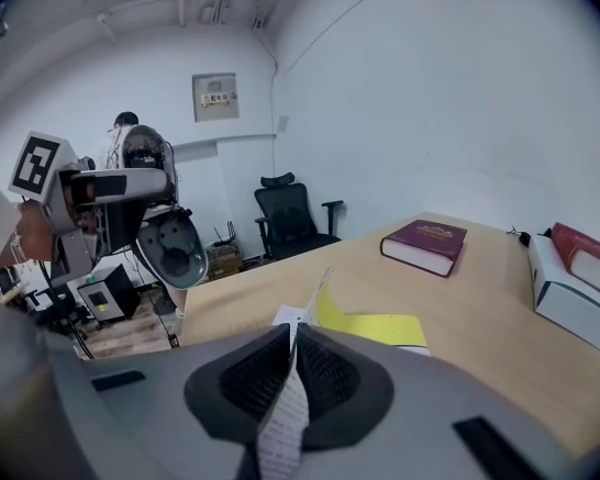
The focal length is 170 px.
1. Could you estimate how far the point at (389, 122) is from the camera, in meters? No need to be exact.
0.72 m
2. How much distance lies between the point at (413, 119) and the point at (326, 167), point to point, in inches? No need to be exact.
29 in
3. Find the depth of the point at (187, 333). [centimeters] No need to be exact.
20 cm
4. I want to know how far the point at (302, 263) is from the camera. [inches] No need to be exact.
15 in
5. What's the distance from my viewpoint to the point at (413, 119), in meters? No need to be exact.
0.61 m
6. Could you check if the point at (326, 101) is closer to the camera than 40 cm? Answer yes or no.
no
